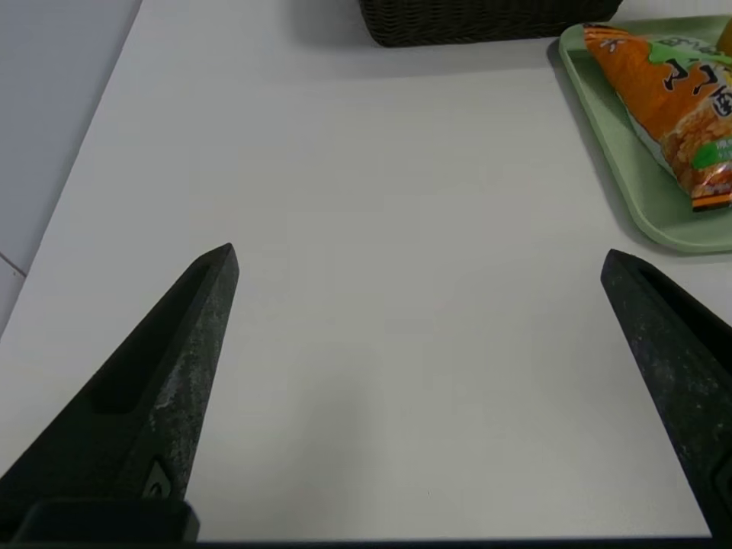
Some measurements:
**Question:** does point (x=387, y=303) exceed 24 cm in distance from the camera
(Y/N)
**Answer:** Y.

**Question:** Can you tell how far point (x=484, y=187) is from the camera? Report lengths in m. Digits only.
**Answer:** 0.36

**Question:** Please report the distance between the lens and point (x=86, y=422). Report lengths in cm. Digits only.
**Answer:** 7

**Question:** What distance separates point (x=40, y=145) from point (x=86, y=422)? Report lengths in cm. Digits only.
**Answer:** 40

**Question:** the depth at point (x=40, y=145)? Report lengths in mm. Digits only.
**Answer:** 391

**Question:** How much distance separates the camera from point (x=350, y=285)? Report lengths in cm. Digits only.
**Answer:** 32

